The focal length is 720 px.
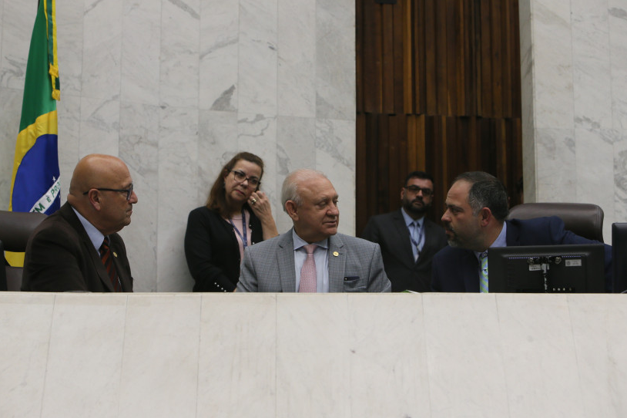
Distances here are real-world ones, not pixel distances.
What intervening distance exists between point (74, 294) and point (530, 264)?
1.63 m

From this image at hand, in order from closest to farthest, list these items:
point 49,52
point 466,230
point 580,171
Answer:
point 466,230, point 49,52, point 580,171

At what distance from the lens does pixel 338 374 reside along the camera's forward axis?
209 centimetres

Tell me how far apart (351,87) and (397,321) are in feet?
11.5

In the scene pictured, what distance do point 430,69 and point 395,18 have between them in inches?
19.6

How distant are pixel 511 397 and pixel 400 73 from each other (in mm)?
4100

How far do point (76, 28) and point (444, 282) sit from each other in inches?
124

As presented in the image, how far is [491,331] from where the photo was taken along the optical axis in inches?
85.7

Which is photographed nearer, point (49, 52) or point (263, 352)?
point (263, 352)

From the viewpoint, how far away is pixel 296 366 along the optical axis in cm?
209

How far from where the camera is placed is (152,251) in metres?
4.96

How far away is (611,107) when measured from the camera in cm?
575

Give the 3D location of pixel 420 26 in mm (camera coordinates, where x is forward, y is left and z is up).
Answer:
(5925, -878, 1500)

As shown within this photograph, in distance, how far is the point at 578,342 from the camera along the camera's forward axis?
2178 millimetres

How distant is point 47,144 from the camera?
179 inches

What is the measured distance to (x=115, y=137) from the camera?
4985mm

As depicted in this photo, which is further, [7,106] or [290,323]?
[7,106]

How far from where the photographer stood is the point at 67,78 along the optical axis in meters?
4.94

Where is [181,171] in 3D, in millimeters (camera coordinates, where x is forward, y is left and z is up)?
(5066, 931, 263)

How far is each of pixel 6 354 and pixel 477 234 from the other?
2.25 meters

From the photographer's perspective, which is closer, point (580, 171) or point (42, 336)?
point (42, 336)

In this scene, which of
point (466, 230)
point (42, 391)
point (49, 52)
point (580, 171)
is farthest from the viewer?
point (580, 171)

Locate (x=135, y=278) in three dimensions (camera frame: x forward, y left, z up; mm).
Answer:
(4897, 1210, -470)
